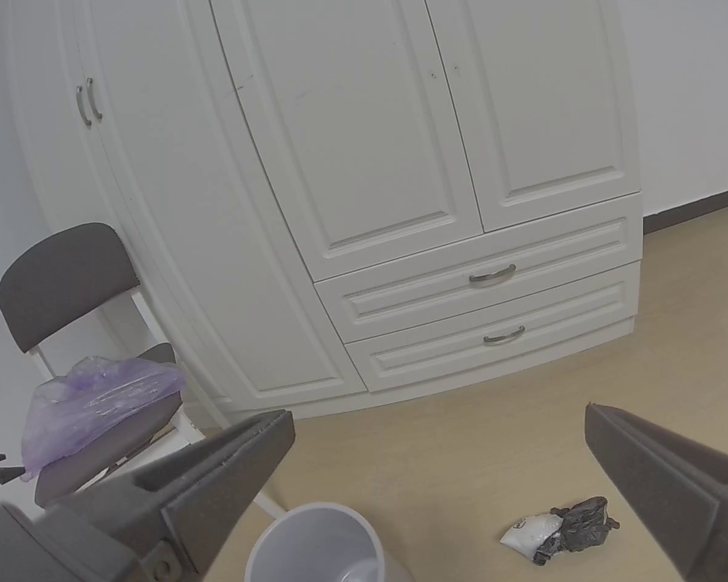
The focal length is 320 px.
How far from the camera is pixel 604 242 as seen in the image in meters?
0.59

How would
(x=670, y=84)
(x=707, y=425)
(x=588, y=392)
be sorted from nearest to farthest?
(x=707, y=425) < (x=588, y=392) < (x=670, y=84)

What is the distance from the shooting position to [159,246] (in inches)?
29.41

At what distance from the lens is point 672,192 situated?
956mm

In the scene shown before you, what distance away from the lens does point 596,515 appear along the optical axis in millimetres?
378

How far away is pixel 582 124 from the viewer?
1.587 feet

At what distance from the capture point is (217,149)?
61.4 cm

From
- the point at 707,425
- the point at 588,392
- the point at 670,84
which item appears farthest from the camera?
the point at 670,84

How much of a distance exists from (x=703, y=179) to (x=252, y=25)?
1.85 meters

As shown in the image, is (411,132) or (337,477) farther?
(337,477)

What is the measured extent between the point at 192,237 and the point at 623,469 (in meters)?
0.83

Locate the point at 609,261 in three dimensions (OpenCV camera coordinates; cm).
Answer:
(58.6, -6.1, 61.3)

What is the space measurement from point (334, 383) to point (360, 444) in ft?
0.60

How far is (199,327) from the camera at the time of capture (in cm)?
85.8

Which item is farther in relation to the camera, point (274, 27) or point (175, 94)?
point (175, 94)

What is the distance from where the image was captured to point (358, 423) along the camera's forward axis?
916mm

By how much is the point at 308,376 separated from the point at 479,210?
0.63 meters

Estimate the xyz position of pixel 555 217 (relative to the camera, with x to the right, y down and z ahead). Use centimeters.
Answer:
(41.0, -15.6, 58.6)

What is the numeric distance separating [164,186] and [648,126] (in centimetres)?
167.7

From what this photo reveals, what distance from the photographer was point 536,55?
43.7 cm

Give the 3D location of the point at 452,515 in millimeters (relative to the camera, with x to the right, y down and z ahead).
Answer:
(163, 478, 579)

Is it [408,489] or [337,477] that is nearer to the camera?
[408,489]

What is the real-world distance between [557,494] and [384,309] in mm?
555
